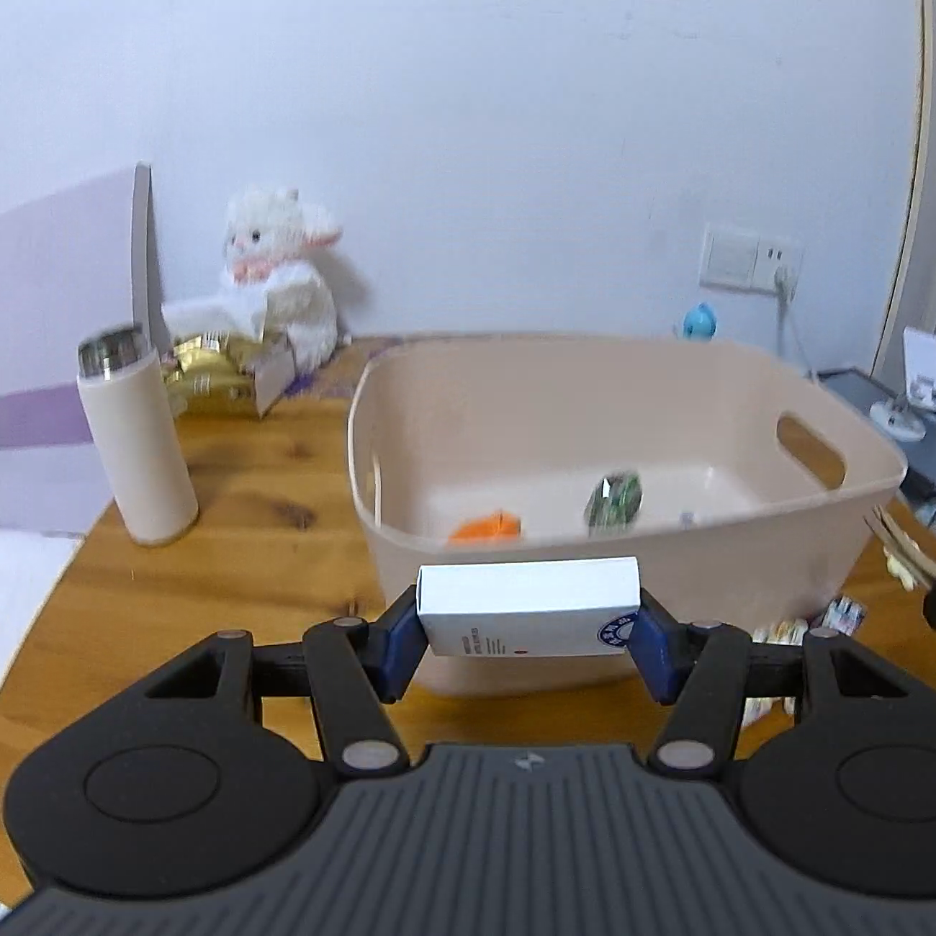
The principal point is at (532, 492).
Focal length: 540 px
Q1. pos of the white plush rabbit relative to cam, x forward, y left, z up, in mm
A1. [532, 289, 228]

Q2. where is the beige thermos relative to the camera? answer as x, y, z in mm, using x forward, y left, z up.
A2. [294, 265, 14]

